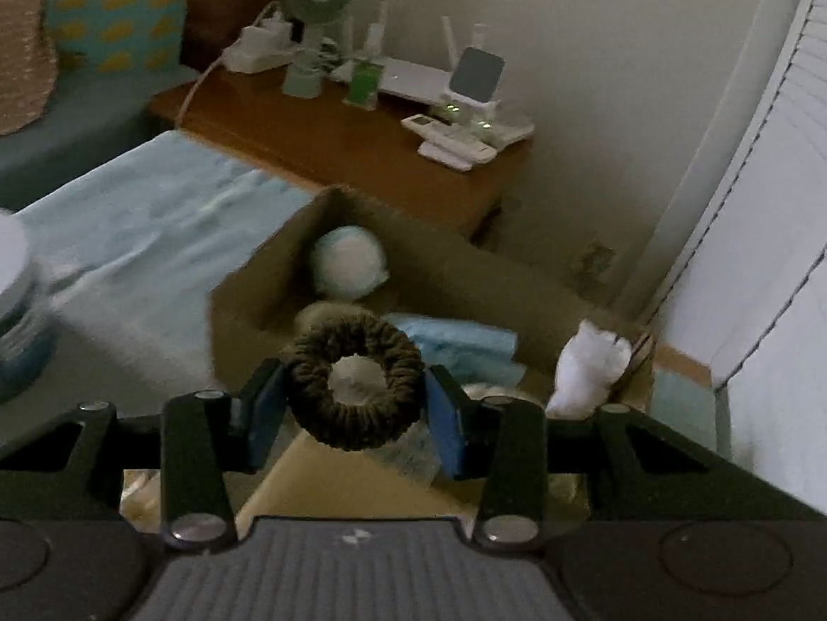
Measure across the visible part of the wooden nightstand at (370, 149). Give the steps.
True size ≈ 45.8 cm
Edge pixels: (194, 96), (507, 191)
Size in pixels = √((507 − 194)² + (191 − 96)²) = 327 px
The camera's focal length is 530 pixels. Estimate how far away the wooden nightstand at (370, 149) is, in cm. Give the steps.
Distance from the camera = focal length × true size / size in pixels = 530 × 45.8 / 327 = 74.2 cm
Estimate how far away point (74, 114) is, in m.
0.663
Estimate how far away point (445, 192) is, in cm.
63.7
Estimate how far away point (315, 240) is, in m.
0.341
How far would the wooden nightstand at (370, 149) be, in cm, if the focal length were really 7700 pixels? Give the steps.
Distance from the camera = focal length × true size / size in pixels = 7700 × 45.8 / 327 = 1078.5 cm
